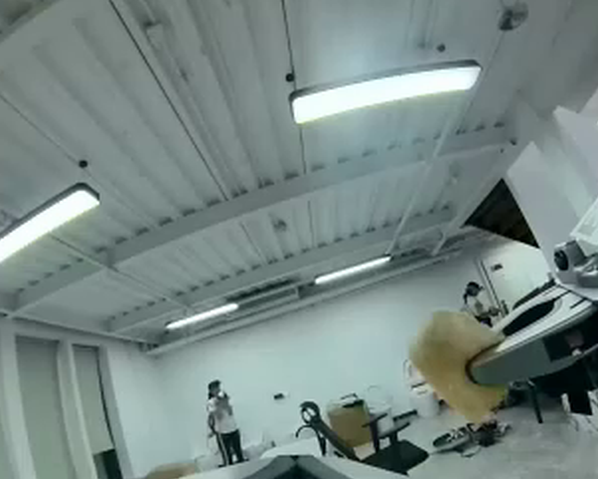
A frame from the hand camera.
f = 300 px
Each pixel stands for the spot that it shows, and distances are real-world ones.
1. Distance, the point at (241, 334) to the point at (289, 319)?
0.90 metres
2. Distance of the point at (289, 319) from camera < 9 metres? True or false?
true
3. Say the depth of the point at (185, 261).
3.47 metres
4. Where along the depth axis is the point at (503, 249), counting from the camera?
5.25 metres
